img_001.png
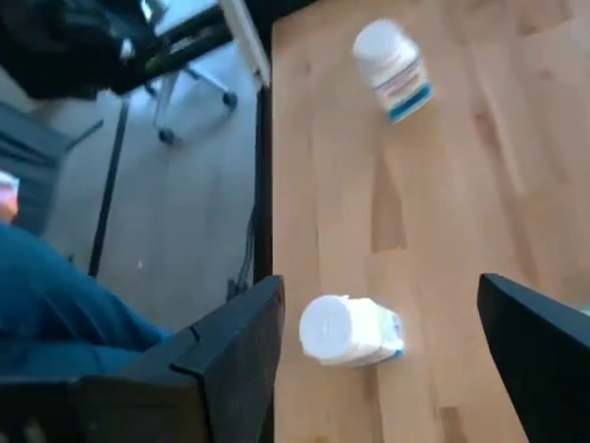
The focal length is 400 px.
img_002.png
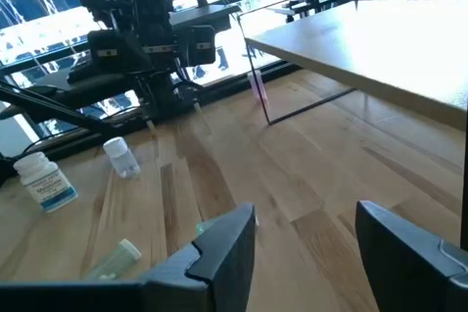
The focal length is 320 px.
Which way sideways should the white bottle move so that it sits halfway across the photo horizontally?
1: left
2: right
2
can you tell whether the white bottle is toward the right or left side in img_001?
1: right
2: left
1
